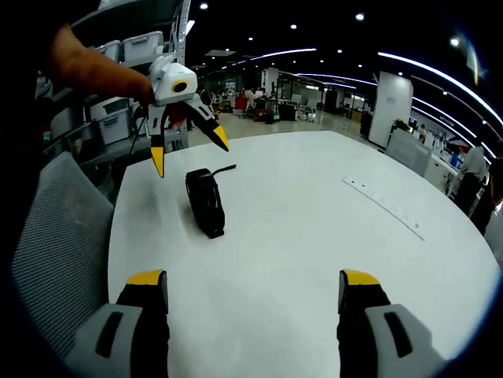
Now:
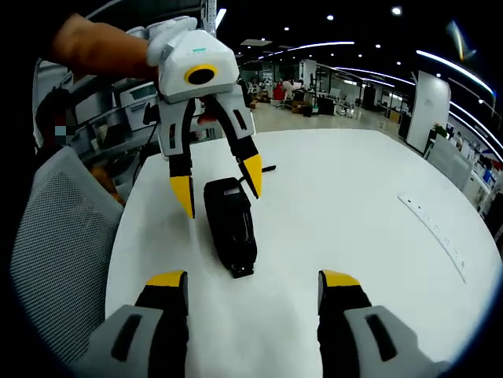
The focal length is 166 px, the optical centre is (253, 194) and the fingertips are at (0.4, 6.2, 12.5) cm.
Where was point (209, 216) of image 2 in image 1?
[190, 195]
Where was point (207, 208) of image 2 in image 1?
[188, 190]
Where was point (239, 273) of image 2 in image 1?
[214, 234]
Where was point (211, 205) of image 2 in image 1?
[194, 185]
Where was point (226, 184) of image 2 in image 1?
[201, 172]
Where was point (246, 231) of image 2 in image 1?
[216, 200]
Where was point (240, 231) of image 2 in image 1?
[212, 199]
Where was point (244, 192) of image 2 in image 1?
[214, 178]
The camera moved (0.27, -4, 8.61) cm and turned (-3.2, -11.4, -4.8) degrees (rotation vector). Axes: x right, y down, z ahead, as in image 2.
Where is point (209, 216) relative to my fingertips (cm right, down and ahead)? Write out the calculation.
Same point in image 1: (190, 195)
Lens distortion: small
Without the rotation = (190, 195) rotated by (3.2, 11.4, 4.8) degrees = (226, 182)
Parallax in y = 182 - 216 = -34 px
Pixels from centre = 182 - 194 = -12 px
Depth = (focal length * move down - pixels from centre * move ahead) / parallax = (166 * (-4) - (-12) * 8.61) / (-34) = (-664 - (-103.32)) / (-34) = -560.68 / (-34) = 16.5 cm
Right of the camera = (x - centre x) * depth / focal length = (209 - 253) * 16.5 / 166 = -4.4 cm
Down from the camera = (y - centre y) * depth / focal length = (216 - 194) * 16.5 / 166 = 2.2 cm
From the fingertips = (right, down, depth) - fingertips = (-4.4, 2.2, 16.5) - (0.4, 6.2, 12.5) = (-4.8, -4.0, 4.0) cm
Between the fingers? no
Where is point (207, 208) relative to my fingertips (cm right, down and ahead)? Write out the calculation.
Same point in image 1: (188, 190)
Lens distortion: small
Without the rotation = (188, 190) rotated by (3.2, 11.4, 4.8) degrees = (224, 177)
Parallax in y = 177 - 208 = -31 px
Pixels from centre = 177 - 194 = -17 px
Depth = (focal length * move down - pixels from centre * move ahead) / parallax = (166 * (-4) - (-17) * 8.61) / (-31) = (-664 - (-146.37)) / (-31) = -517.63 / (-31) = 16.7 cm
Right of the camera ~ -4.8 cm
Down from the camera ~ 1.4 cm
From the fingertips = (right, down, depth) - fingertips = (-4.8, 1.4, 16.7) - (0.4, 6.2, 12.5) = (-5.2, -4.8, 4.2) cm
Between the fingers? no
